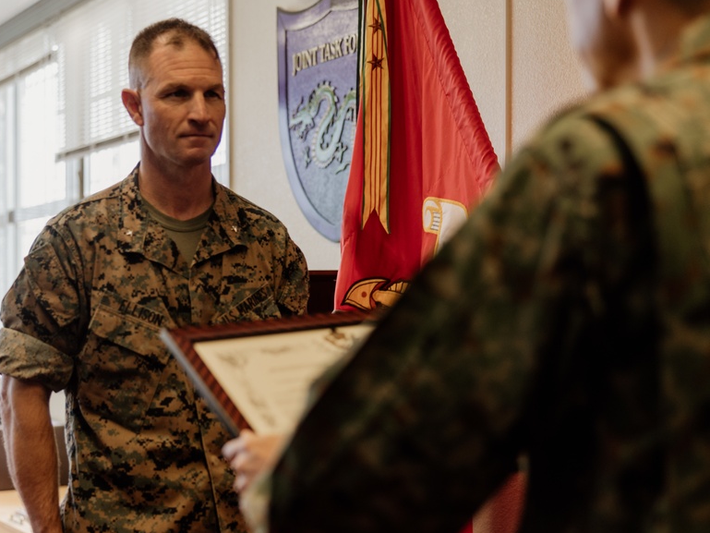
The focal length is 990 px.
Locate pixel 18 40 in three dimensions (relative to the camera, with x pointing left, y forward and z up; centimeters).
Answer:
(201, 592, 136)

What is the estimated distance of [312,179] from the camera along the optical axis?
132 inches

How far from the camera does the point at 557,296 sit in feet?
1.89

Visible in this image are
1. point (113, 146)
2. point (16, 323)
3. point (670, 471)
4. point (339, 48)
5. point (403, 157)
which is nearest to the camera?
point (670, 471)

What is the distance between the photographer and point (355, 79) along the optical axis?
3.11m

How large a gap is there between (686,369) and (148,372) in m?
1.26

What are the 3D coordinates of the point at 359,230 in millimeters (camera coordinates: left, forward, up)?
(-10, 2176, 79)

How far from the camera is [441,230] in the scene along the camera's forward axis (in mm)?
2088

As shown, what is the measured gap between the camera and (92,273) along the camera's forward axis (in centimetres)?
173

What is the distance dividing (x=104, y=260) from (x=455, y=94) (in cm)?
81

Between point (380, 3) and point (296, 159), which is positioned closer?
point (380, 3)

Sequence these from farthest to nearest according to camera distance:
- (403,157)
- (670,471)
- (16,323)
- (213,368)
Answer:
(403,157)
(16,323)
(213,368)
(670,471)

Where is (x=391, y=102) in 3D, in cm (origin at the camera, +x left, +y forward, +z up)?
(-8, 221, 36)

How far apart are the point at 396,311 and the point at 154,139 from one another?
129 centimetres

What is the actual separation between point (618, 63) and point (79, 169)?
15.5 feet

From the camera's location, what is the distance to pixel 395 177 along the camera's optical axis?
86.5 inches

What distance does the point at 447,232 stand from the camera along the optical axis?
6.75ft

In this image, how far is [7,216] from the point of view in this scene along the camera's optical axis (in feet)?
20.1

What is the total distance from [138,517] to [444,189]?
3.02ft

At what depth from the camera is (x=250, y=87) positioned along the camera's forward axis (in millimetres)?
3753

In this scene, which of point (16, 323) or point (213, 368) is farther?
point (16, 323)

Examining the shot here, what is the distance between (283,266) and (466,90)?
544 mm

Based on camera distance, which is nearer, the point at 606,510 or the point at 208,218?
the point at 606,510
